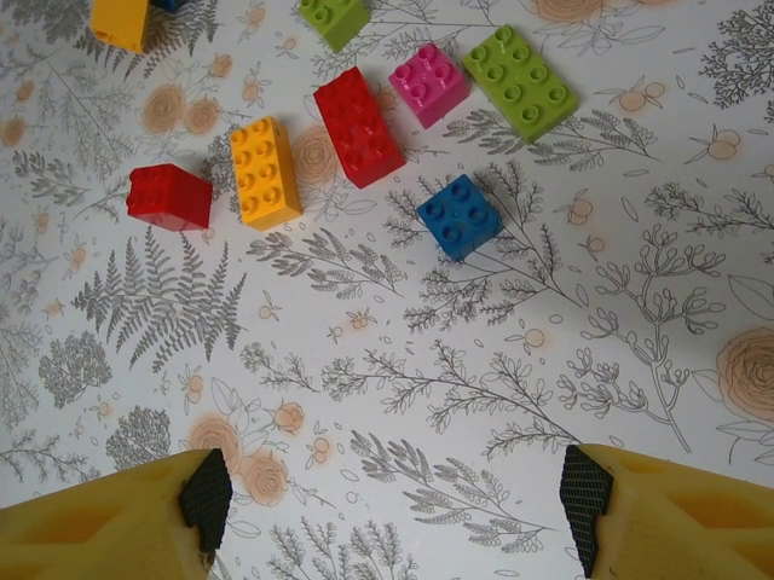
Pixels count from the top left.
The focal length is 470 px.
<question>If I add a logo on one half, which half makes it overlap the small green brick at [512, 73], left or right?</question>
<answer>right</answer>
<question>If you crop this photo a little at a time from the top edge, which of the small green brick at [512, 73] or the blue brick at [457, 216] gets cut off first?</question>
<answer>the small green brick</answer>
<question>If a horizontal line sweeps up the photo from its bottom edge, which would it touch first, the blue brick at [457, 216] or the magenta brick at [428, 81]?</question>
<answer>the blue brick</answer>
